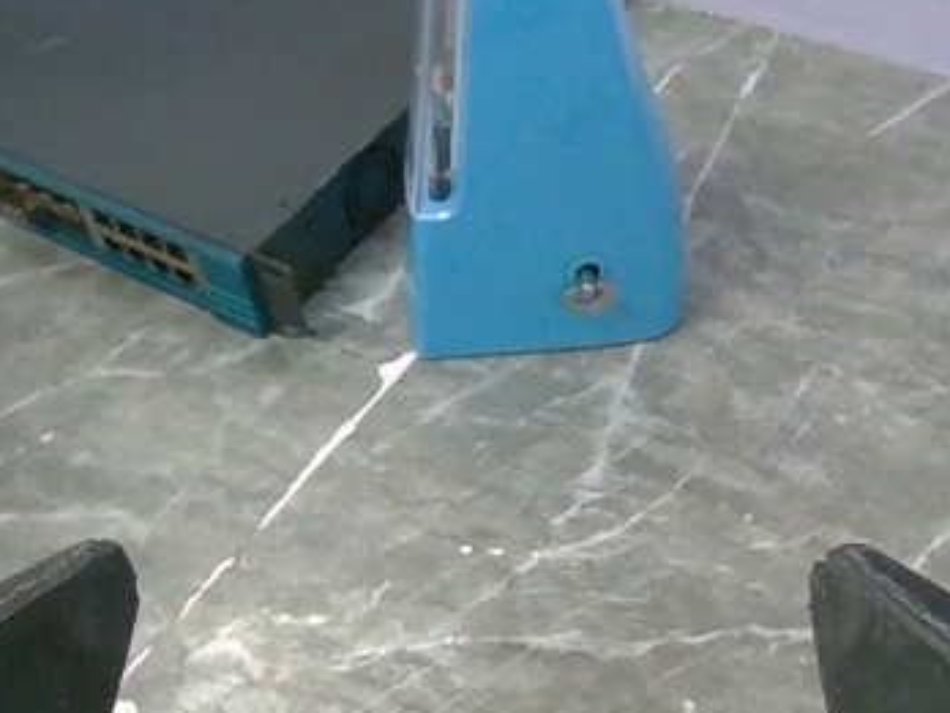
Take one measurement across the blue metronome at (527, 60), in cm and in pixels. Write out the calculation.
True span: about 7.3 cm
Endpoints: (415, 66), (636, 56)
Span in the image = sqrt((636 - 415)^2 + (66 - 56)^2) = 221 px
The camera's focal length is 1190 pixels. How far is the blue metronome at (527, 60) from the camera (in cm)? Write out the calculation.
Depth = focal length * true span / span in the image = 1190 * 7.3 / 221 = 39.3 cm
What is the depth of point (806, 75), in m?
0.575
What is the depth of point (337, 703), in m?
0.373
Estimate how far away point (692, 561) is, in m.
0.399
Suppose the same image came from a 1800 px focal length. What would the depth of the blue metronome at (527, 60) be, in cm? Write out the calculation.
Depth = focal length * true span / span in the image = 1800 * 7.3 / 221 = 59.5 cm
